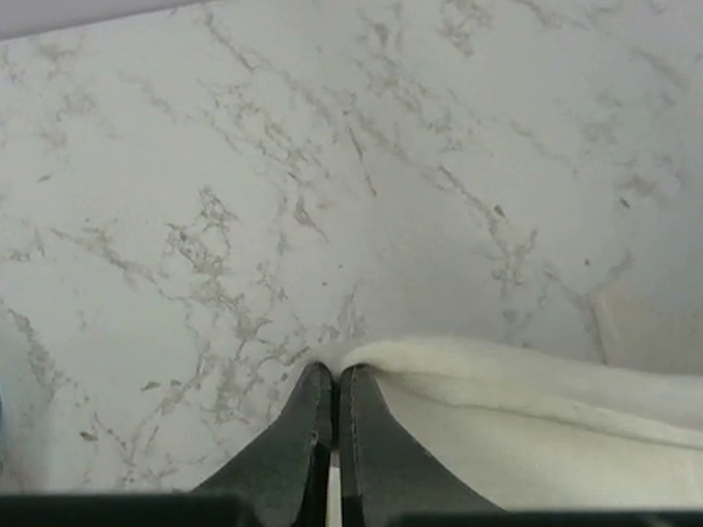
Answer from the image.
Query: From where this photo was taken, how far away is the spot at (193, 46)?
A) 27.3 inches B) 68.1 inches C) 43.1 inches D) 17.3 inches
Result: A
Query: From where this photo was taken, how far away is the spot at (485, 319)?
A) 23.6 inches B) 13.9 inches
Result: A
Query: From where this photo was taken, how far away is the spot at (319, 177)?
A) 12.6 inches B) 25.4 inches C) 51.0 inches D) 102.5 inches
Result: B
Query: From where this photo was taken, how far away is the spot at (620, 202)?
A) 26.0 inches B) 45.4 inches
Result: A
